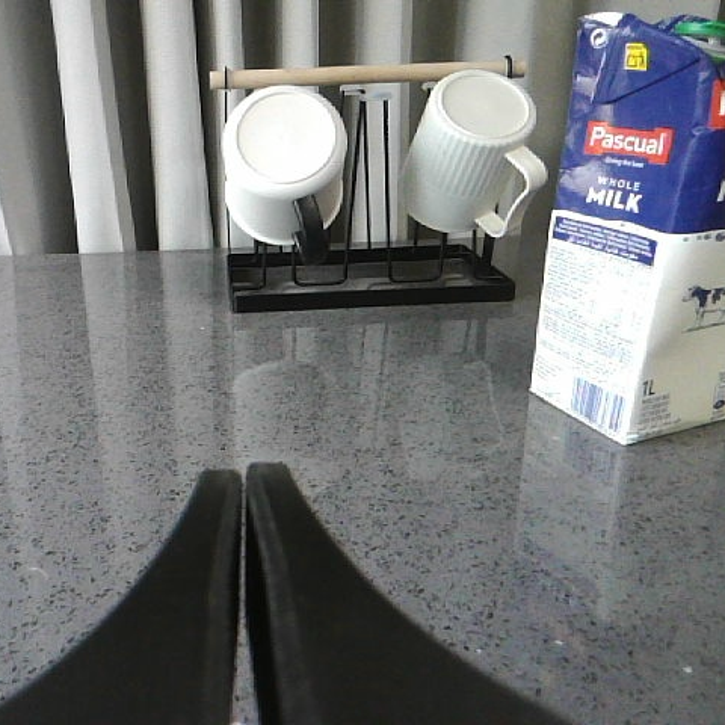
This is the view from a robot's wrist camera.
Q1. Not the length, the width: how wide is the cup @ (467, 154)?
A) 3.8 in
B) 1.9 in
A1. A)

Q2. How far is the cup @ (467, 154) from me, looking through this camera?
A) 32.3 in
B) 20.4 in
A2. B)

